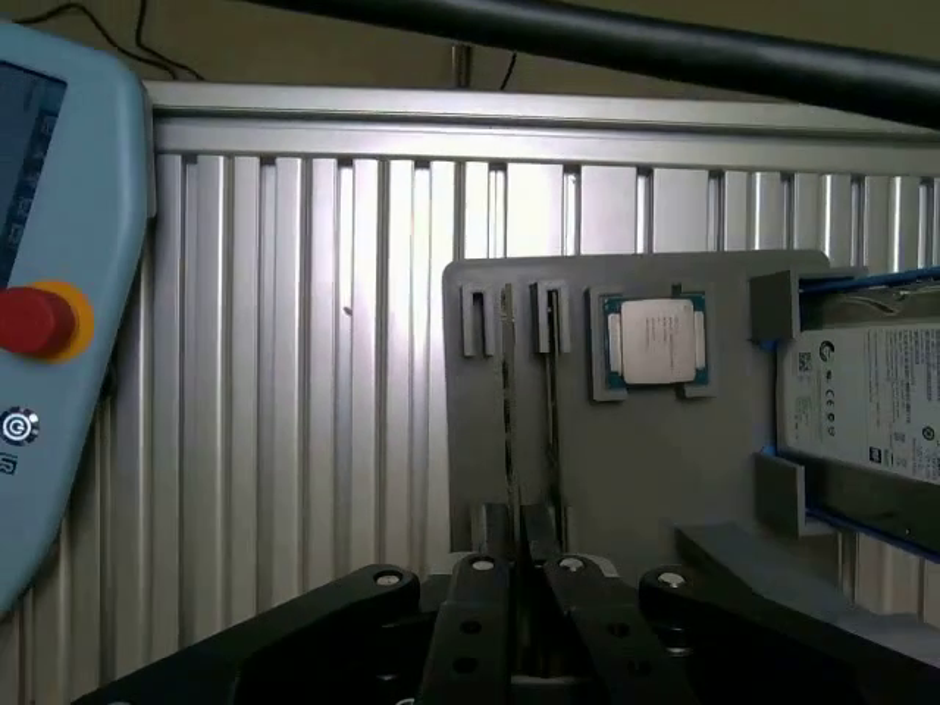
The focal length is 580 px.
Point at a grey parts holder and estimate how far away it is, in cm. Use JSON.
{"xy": [654, 461], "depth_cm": 30.3}
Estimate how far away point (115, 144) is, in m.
0.259
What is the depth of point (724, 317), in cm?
30.5
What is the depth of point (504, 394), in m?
0.298
